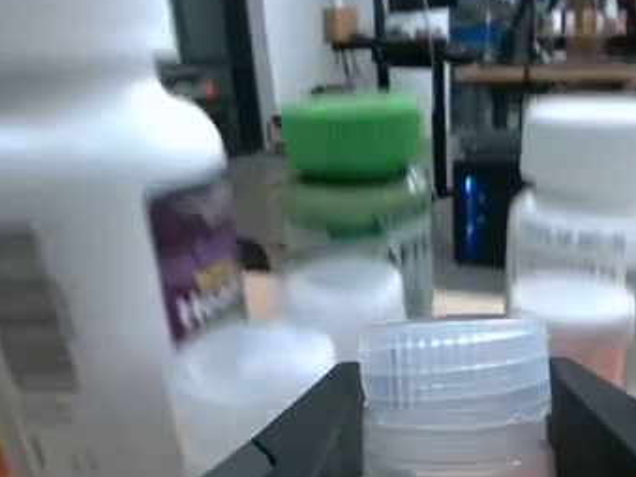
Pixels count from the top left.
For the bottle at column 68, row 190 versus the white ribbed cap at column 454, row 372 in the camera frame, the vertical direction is up.
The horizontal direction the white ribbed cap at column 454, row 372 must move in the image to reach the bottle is left.
